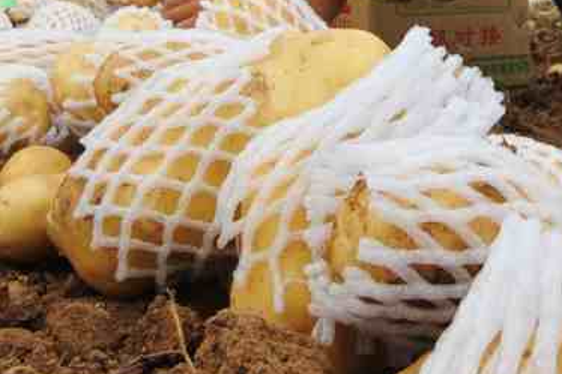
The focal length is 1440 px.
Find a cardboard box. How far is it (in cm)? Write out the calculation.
Position in the image: (459, 27)
Edge pixels: (346, 6), (529, 41)
Size in the image = sqrt((529 - 346)^2 + (41 - 6)^2) = 186 px
Actual size: about 27.1 cm
Depth = focal length * actual size / size in the image = 1440 * 27.1 / 186 = 209.8 cm
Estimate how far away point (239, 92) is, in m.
1.100
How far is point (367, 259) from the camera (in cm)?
87.9
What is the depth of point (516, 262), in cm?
80.1
